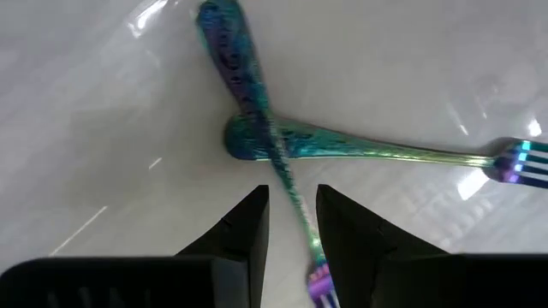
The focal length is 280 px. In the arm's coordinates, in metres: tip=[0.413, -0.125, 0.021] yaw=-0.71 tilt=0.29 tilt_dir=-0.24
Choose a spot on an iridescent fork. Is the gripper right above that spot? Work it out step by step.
Iridescent fork: pixel (518, 165)
Going straight down, the gripper lands at: (285, 184)
Offset right in the picture ≈ 0.132 m
Offset up in the picture ≈ 0.001 m
Picture right, in the arm's axes = (cos(yaw), sin(yaw)) = (cos(-0.71), sin(-0.71)) = (0.758, -0.652)
Picture up, in the arm's axes = (-sin(yaw), cos(yaw)) = (0.652, 0.758)
Move = offset right · picture right + offset up · picture up = 0.132 · (0.758, -0.652) + 0.001 · (0.652, 0.758) = (0.101, -0.085) m
New position = tip + move = (0.413, -0.125) + (0.101, -0.085) = (0.514, -0.210) m
Distance to move = √(0.101² + (-0.085)²) = 0.132 m
Lined up (within 0.02 m)? 0.132 ≥ 0.02, so no
